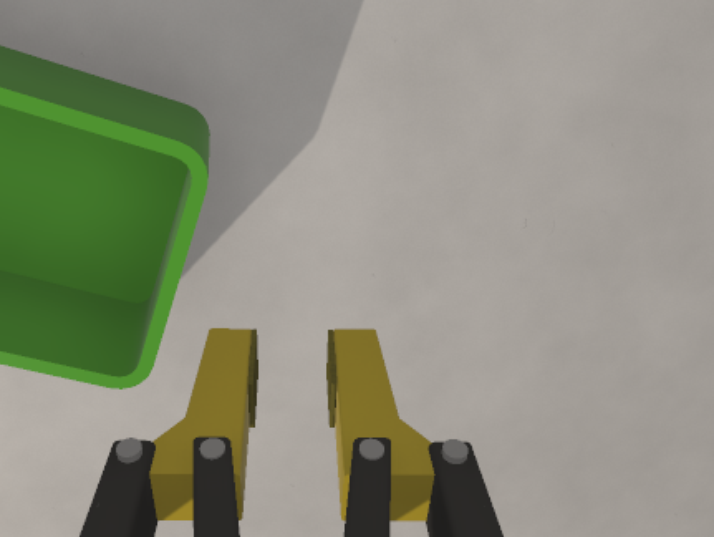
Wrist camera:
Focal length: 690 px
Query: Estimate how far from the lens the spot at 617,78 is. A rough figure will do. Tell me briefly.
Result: The depth of the spot at 617,78 is 298 mm.
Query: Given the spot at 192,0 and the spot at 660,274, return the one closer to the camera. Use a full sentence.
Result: Of the spot at 192,0 and the spot at 660,274, the camera is closer to the spot at 192,0.
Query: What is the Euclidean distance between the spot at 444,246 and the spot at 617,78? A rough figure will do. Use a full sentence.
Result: The spot at 617,78 lies at a distance from the spot at 444,246 of about 98 mm.
